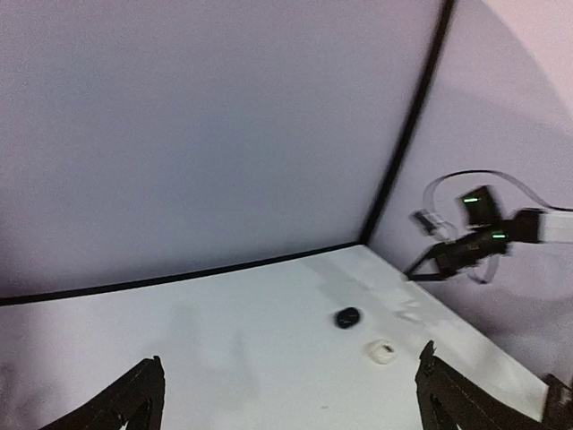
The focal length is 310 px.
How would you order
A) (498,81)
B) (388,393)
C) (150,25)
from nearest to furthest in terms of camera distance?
1. (150,25)
2. (388,393)
3. (498,81)

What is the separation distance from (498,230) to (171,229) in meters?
0.591

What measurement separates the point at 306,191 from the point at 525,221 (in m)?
0.474

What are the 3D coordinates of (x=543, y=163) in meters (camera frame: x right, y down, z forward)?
(0.647, -0.129, 0.552)

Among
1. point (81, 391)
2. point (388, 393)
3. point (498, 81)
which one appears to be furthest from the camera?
point (498, 81)

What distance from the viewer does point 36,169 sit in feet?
1.127

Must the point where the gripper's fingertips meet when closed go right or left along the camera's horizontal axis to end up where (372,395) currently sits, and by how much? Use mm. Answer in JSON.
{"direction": "right", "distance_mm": 150}

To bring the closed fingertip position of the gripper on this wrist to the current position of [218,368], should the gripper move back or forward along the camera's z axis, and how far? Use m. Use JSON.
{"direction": "forward", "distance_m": 0.324}

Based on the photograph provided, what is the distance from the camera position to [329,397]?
41.3 cm

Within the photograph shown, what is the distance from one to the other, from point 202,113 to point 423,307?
2.216 feet

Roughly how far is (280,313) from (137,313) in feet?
0.863

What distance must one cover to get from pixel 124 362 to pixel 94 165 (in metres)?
0.294

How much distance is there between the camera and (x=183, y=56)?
1.302 feet

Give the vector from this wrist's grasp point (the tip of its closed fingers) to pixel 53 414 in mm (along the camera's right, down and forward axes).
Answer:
(-287, 194, 162)

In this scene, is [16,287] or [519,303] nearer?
[16,287]

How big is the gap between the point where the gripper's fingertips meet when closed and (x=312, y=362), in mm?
429

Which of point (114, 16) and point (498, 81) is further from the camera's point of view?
point (498, 81)

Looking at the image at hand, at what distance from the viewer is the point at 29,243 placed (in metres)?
0.380

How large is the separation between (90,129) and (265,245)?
469 millimetres

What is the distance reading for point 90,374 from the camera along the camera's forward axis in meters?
0.332

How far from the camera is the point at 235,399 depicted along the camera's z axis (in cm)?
37.6

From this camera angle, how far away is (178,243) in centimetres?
57.2

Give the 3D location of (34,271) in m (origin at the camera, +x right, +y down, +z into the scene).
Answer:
(-0.420, 0.095, 0.404)

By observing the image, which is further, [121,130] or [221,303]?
[221,303]

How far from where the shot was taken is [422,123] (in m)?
0.806

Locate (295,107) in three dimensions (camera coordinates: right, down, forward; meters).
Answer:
(0.031, -0.209, 0.570)

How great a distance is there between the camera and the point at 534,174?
57.3 centimetres
